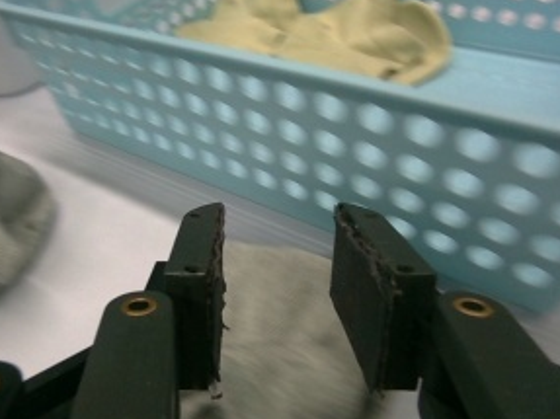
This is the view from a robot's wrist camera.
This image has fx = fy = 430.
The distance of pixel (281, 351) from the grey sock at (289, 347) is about 0.3 cm.
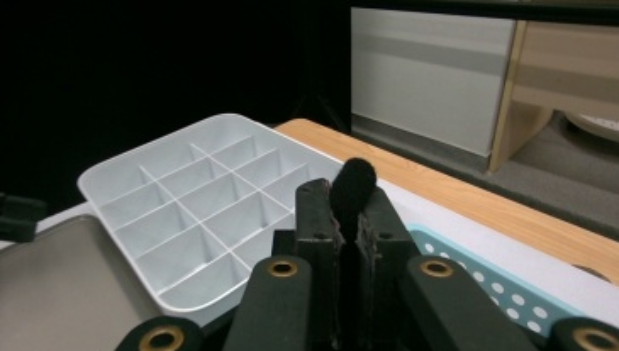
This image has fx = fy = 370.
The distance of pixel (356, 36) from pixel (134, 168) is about 143.2 cm.
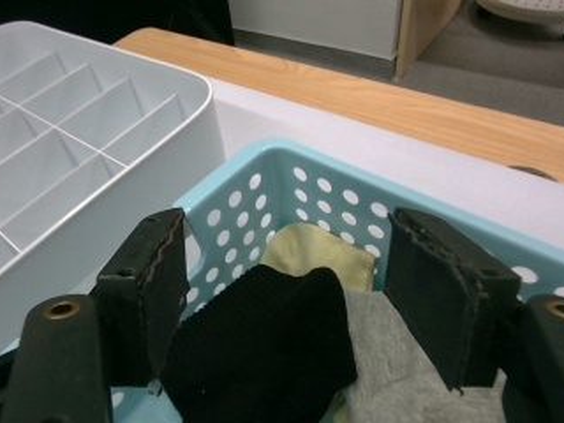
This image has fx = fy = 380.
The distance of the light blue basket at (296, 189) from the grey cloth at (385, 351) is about 9.1 cm.
